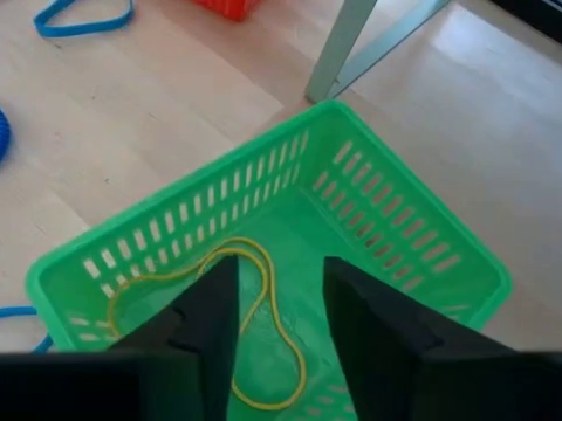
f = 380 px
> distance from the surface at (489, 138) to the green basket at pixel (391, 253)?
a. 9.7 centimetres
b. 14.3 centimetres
b
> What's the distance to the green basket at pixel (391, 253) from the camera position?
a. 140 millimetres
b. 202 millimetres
b
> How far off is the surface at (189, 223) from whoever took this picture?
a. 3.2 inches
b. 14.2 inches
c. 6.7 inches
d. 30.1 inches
c
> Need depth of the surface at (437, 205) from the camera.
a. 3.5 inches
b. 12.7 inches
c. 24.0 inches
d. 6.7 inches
d
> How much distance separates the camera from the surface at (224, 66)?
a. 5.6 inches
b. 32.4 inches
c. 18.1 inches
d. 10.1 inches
d
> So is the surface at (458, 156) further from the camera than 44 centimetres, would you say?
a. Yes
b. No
b
